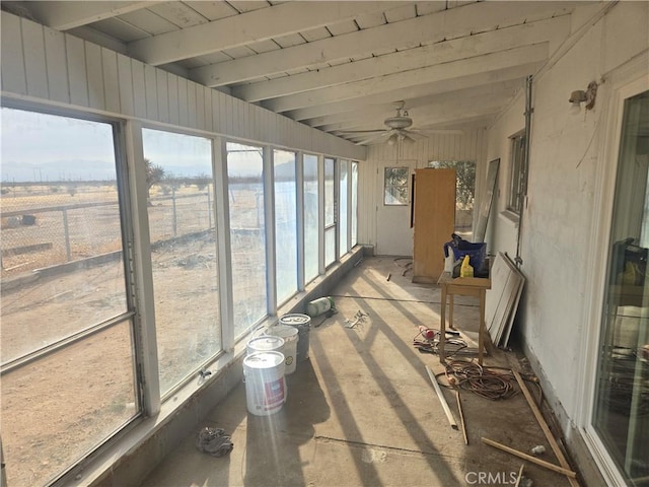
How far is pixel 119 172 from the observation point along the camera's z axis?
229 centimetres

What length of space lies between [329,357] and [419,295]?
2554mm

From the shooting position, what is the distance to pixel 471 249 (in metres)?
4.20

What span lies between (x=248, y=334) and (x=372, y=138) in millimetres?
4630

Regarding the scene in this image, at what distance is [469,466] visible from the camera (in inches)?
99.5

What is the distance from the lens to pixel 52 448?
6.45 ft

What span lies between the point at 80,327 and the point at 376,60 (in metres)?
2.78

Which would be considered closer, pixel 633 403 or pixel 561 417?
pixel 633 403

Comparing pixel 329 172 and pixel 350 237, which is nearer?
pixel 329 172

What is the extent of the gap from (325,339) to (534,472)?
2.49 m

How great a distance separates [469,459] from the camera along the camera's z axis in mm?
2588

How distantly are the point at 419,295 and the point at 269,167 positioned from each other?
10.6 feet

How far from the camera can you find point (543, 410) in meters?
3.12

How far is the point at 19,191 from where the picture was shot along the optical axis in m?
1.74

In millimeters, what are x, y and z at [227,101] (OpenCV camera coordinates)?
(-775, -1132, 3277)

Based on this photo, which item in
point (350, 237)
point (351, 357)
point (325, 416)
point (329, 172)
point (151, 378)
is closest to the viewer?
point (151, 378)

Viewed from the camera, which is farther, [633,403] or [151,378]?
[151,378]

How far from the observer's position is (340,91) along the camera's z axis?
3973 millimetres

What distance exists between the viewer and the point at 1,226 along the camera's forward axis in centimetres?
168

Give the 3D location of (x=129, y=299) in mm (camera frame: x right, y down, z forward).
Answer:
(-1148, 331, 2408)

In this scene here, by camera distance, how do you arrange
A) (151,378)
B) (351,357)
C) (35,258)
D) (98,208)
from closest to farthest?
(35,258)
(98,208)
(151,378)
(351,357)

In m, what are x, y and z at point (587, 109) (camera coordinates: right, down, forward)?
(1.60, -0.82, 2.49)

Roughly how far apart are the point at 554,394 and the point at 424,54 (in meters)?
2.74
